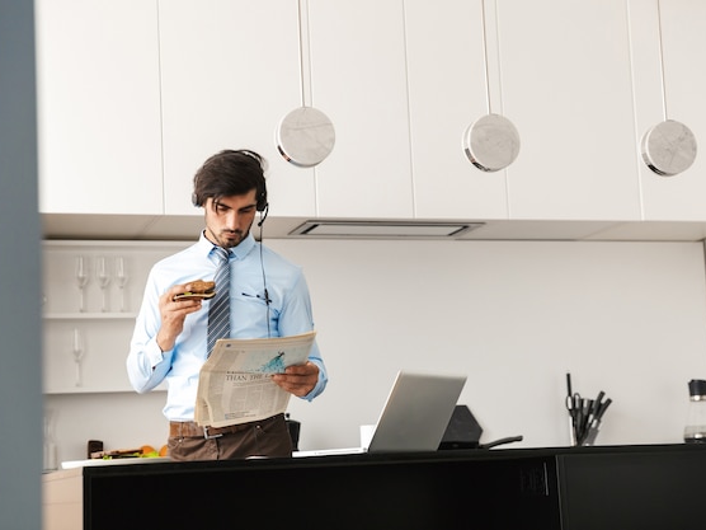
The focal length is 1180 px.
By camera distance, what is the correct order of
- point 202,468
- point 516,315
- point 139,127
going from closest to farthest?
point 202,468 < point 139,127 < point 516,315

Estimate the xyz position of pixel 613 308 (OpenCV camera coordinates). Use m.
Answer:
(1.13, 0.19, 5.07)

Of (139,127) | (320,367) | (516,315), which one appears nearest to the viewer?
(320,367)

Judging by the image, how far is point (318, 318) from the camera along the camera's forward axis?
4669mm

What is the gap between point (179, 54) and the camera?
4.18 metres

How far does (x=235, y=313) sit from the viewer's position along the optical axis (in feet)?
9.66

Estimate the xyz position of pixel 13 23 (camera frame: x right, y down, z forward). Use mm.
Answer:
(-79, -56, 274)

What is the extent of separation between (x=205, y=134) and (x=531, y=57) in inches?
53.3

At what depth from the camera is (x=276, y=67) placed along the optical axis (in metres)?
4.27

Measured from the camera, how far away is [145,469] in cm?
217

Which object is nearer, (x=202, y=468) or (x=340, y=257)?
(x=202, y=468)

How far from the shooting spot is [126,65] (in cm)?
412

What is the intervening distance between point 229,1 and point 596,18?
1502 mm

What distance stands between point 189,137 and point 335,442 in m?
1.32

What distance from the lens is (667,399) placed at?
504 cm

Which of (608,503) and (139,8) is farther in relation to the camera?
(139,8)

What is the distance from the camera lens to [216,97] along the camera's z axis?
4.19 metres

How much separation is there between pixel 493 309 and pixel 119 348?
1.56m

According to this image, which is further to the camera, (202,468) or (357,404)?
(357,404)

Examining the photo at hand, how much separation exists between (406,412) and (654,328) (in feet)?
9.67

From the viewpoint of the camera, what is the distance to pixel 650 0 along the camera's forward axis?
4819 millimetres

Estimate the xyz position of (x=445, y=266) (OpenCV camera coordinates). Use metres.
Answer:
(0.38, 0.01, 4.86)

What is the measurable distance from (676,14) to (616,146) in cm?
66
